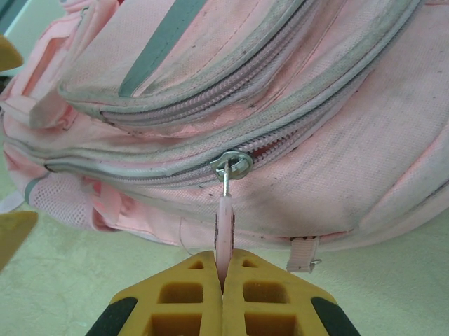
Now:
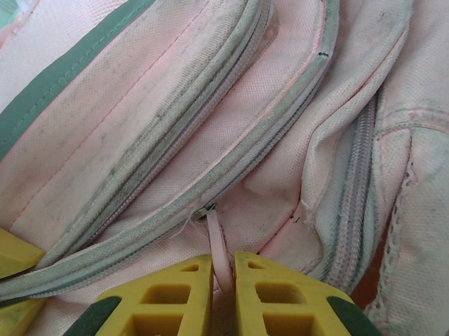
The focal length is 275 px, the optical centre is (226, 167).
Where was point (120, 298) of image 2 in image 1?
on the gripper
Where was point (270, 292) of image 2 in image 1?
on the gripper
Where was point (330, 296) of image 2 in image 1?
on the gripper
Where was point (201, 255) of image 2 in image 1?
on the gripper
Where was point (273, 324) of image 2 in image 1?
on the gripper
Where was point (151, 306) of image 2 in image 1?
on the gripper
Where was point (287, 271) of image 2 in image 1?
on the gripper
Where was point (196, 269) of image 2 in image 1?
on the gripper
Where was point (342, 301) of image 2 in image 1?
on the gripper
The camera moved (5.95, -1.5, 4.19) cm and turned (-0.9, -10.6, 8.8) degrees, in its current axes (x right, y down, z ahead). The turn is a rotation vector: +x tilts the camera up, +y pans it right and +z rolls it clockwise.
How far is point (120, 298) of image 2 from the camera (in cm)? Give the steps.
Same point in image 1: it moves with the camera, so can't triangulate
Depth by eye ≈ 6.3 cm
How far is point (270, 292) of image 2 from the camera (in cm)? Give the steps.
Same point in image 1: it moves with the camera, so can't triangulate
Depth by eye ≈ 7.3 cm
